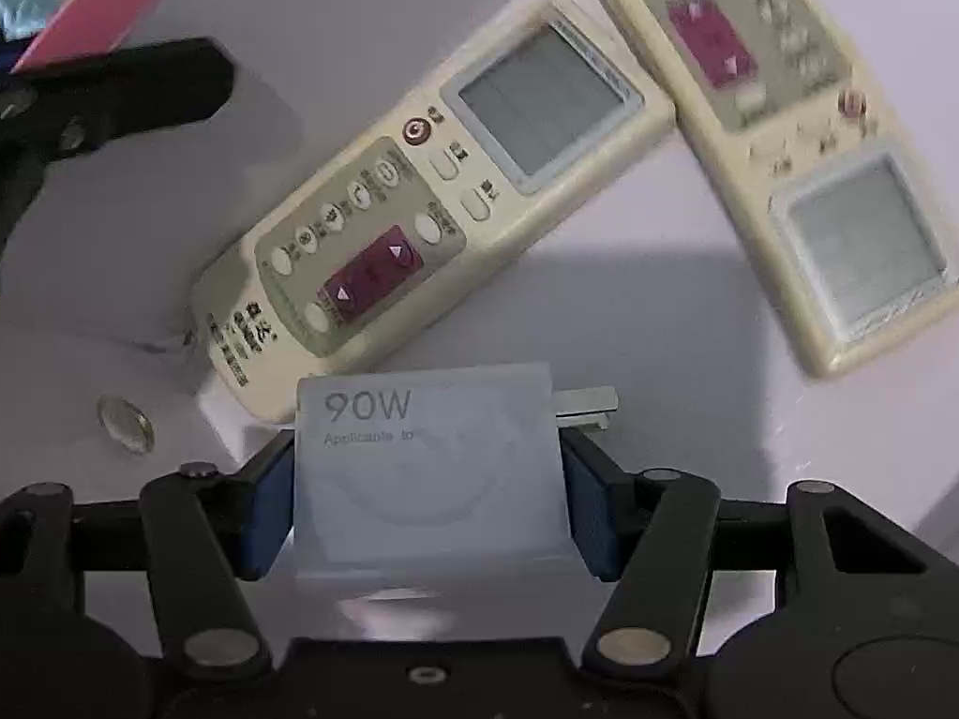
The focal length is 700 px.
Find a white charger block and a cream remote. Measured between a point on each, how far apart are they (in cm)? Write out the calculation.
White charger block: pixel (423, 469), depth ~ 12.4 cm
Cream remote: pixel (542, 105), depth ~ 17.9 cm
Offset across the image ~ 8.7 cm
Depth offset = 17.9 - 12.4 = 5.5 cm
Distance = sqrt(offset across the image**2 + depth offset**2) = sqrt(8.7**2 + 5.5**2) = 10.3 cm
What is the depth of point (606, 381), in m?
0.176
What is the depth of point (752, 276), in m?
0.168
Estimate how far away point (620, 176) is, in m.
0.182
